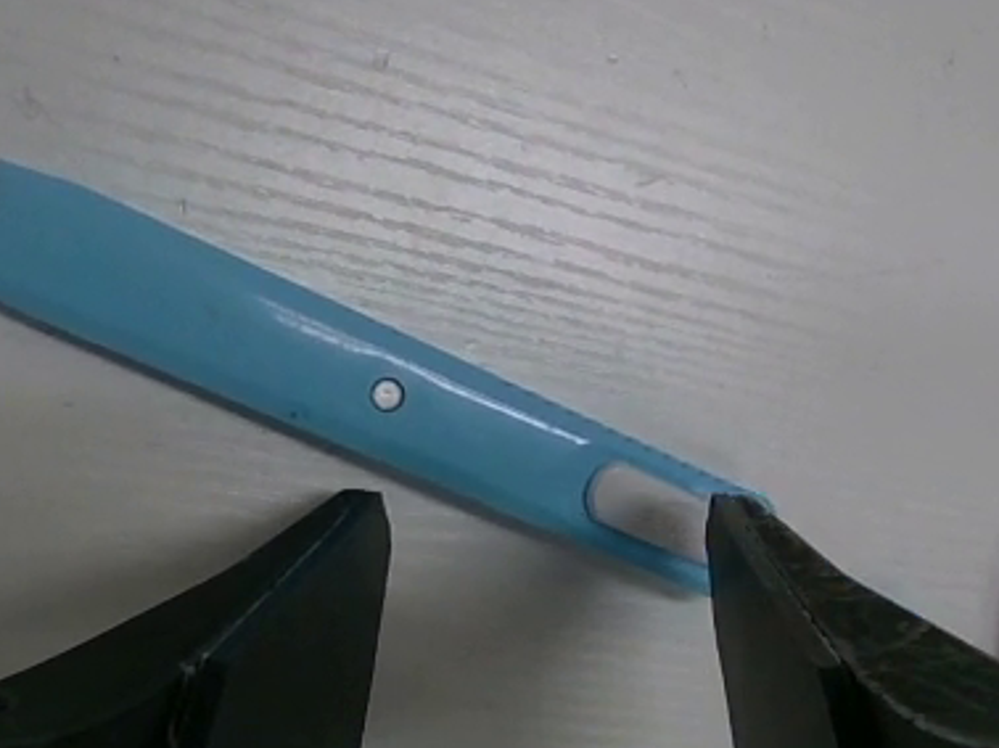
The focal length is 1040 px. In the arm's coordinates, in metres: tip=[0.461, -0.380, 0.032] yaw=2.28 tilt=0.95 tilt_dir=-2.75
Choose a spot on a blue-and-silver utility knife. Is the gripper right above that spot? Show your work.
Blue-and-silver utility knife: at (62, 255)
Where the gripper would land: (536, 511)
Gap right in the picture ≈ -0.062 m
Gap up in the picture ≈ 0.035 m
Picture right, in the arm's axes = (cos(yaw), sin(yaw)) = (cos(2.28), sin(2.28)) = (-0.651, 0.759)
Picture up, in the arm's axes = (-sin(yaw), cos(yaw)) = (-0.759, -0.651)
Move = gap right * picture right + gap up * picture up = -0.062 * (-0.651, 0.759) + 0.035 * (-0.759, -0.651) = (0.014, -0.070) m
Target = tip + move = (0.461, -0.380) + (0.014, -0.070) = (0.475, -0.450) m
Distance to move = sqrt(0.014^2 + (-0.070)^2) = 0.071 m
Lined up (within 0.02 m)? 0.071 >= 0.02, so no
